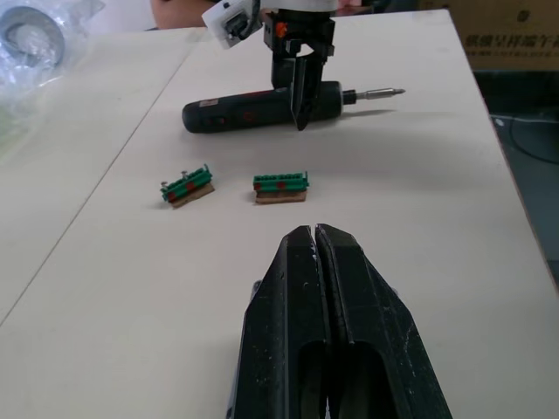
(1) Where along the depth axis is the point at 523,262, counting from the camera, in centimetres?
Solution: 23.6 cm
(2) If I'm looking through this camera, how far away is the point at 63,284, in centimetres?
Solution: 28.4 cm
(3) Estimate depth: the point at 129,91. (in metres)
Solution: 0.496 m
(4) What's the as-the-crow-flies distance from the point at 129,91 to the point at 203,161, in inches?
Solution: 8.9 in
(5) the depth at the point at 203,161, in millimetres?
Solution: 361 mm
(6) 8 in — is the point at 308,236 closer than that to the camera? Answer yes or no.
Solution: Yes
